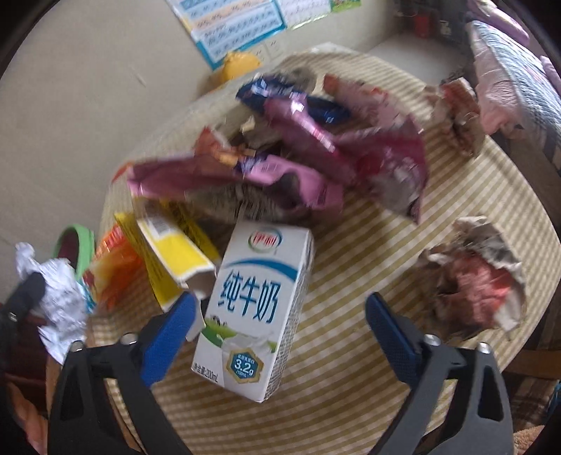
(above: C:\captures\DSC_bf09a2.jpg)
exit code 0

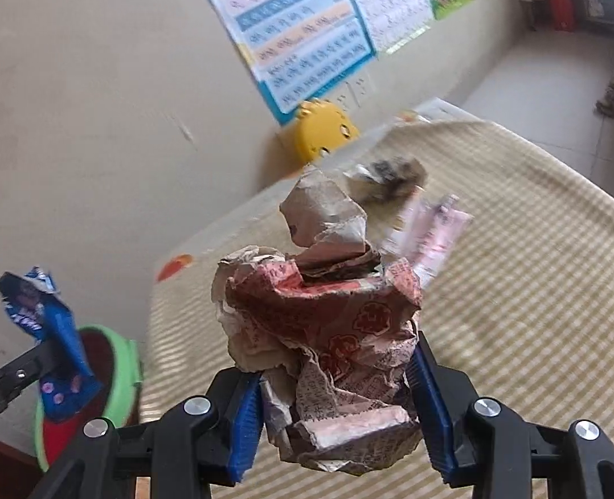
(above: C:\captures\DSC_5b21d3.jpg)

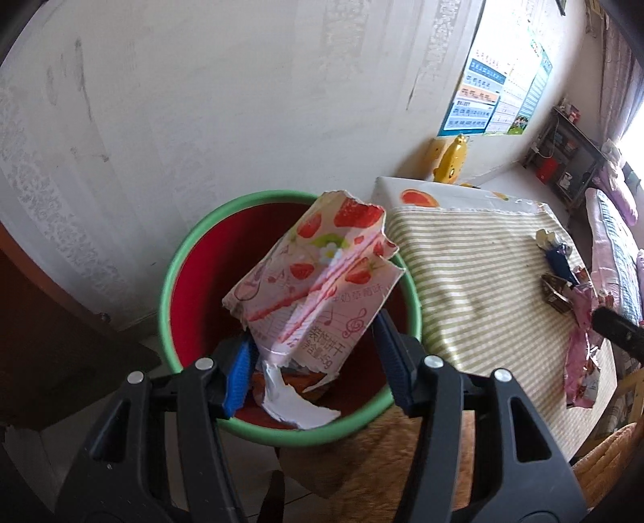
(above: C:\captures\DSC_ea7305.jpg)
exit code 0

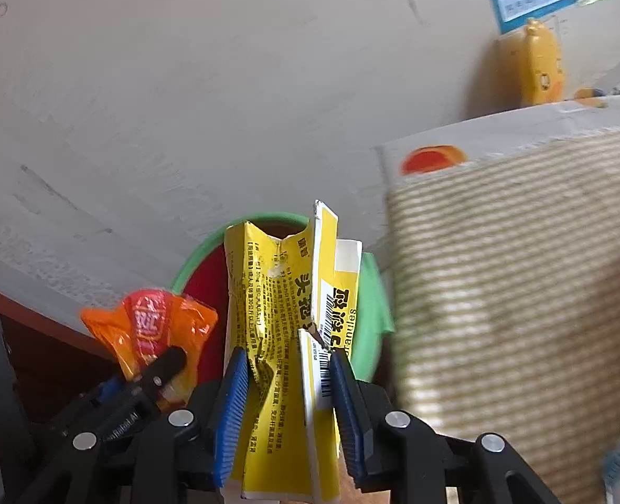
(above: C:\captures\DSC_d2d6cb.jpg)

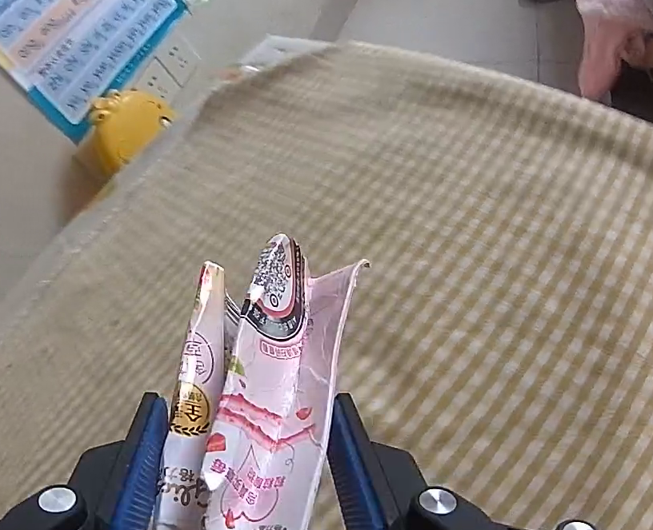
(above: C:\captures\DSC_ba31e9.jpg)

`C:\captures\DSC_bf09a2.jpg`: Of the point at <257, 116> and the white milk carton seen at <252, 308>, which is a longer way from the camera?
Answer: The point at <257, 116>
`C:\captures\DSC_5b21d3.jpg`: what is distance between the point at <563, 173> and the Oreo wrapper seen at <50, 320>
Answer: 47.8 centimetres
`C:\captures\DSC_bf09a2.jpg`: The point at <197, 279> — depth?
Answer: 11.7 centimetres
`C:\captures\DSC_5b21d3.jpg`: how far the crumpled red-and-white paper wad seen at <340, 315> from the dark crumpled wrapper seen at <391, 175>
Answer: 30.1 centimetres
